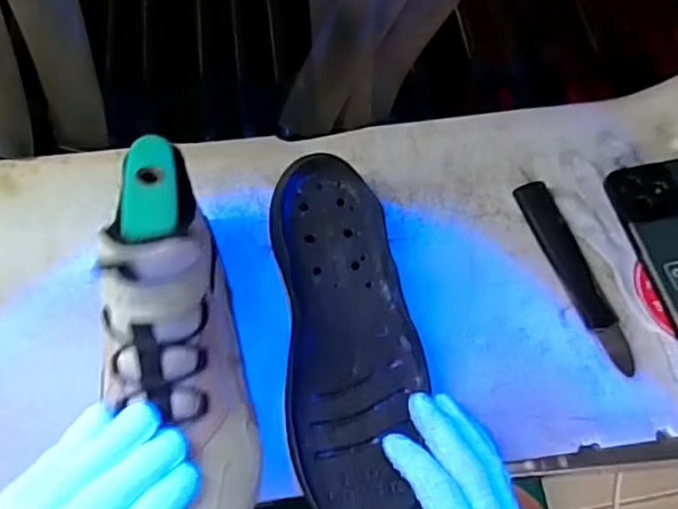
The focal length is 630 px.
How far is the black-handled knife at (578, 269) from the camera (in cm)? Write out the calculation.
Edges: (526, 183), (629, 377)
Physical size across the view ~ 17.3 cm
Size in the image = sqrt((629 - 526)**2 + (377 - 183)**2) = 220 px
Depth = focal length * physical size / size in the image = 630 * 17.3 / 220 = 49.5 cm
